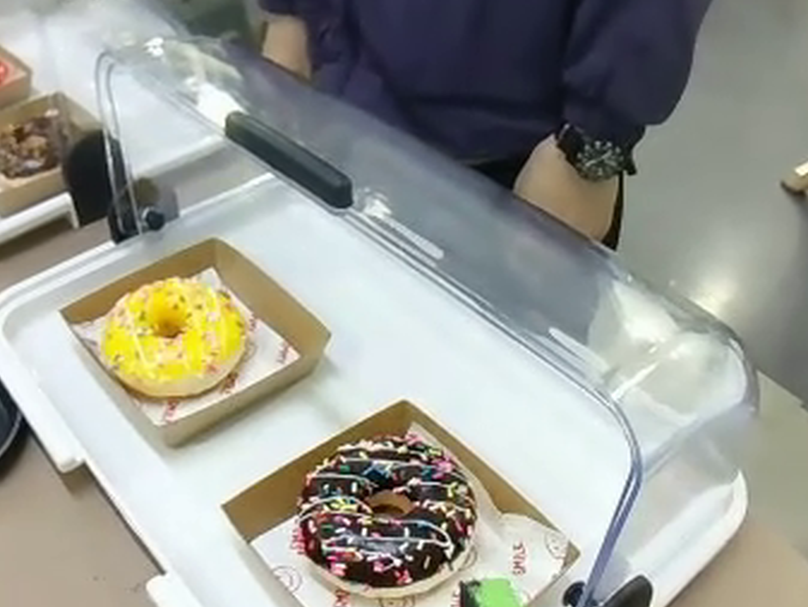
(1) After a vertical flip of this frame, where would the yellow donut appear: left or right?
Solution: left
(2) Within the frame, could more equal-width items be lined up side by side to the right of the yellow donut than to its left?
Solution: yes
